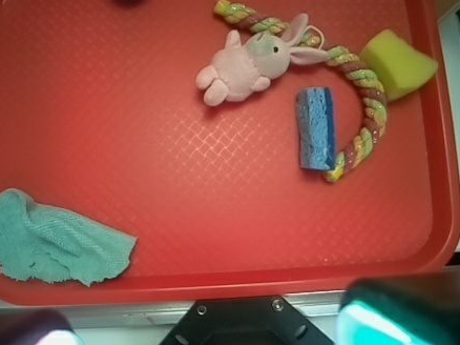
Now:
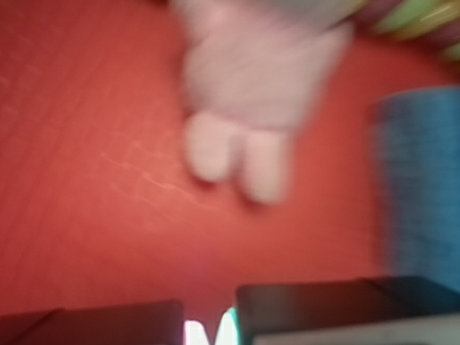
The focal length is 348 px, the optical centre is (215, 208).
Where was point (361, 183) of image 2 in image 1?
[295, 122]
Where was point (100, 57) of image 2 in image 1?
[203, 44]
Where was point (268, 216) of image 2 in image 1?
[252, 124]
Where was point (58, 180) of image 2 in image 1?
[173, 88]
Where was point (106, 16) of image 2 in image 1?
[209, 28]
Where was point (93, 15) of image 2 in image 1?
[205, 27]
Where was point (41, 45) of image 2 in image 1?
[180, 33]
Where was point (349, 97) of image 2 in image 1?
[300, 85]
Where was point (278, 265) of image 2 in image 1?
[251, 145]
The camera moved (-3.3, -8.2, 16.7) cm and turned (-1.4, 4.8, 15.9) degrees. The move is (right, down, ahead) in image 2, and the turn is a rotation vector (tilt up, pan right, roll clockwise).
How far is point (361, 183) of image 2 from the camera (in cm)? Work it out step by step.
Same point in image 1: (295, 122)
Lens distortion: small
Without the rotation = (295, 122) rotated by (1.4, -4.8, -15.9) degrees = (238, 100)
Parallax in x = 238 - 361 = -123 px
Pixels from centre = 238 - 215 = 23 px
Depth = (focal length · move right - pixels from centre · move ahead) / parallax = (348 · (-3.3) - 23 · 16.7) / (-123) = (-1148.4 - 384.1) / (-123) = -1532.5 / (-123) = 12.5 cm
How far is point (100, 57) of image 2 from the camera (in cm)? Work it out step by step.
Same point in image 1: (203, 44)
Lens distortion: small
Without the rotation = (203, 44) rotated by (1.4, -4.8, -15.9) degrees = (127, 45)
Parallax in x = 127 - 100 = 27 px
Pixels from centre = 127 - 215 = -88 px
Depth = (focal length · move right - pixels from centre · move ahead) / parallax = (348 · (-3.3) - (-88) · 16.7) / 27 = (-1148.4 - (-1469.6)) / 27 = 321.2 / 27 = 11.9 cm
